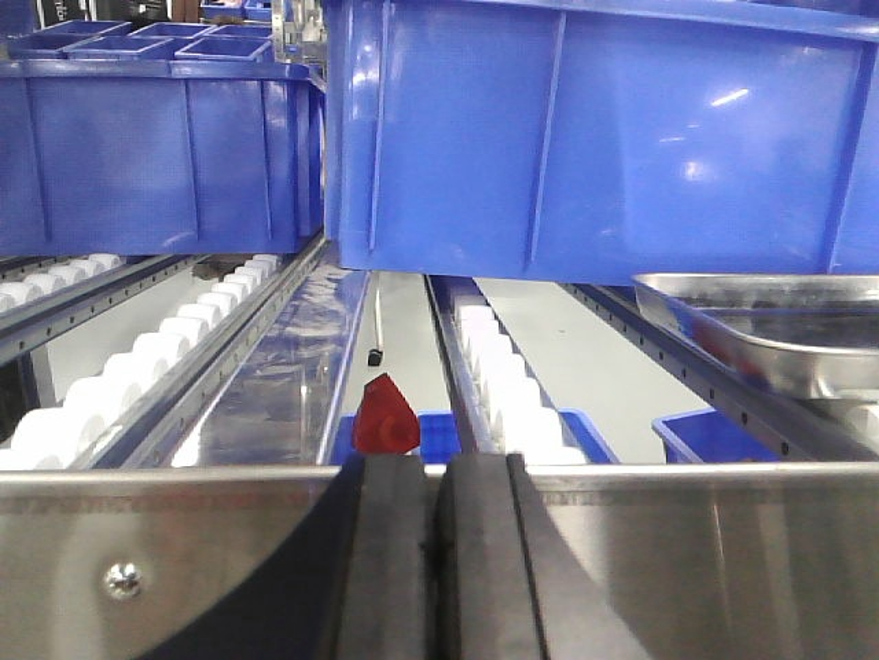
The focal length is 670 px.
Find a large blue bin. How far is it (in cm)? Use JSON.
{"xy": [157, 157], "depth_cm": 60.6}
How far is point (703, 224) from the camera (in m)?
0.42
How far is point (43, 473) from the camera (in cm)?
14.5
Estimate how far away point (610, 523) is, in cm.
15.5
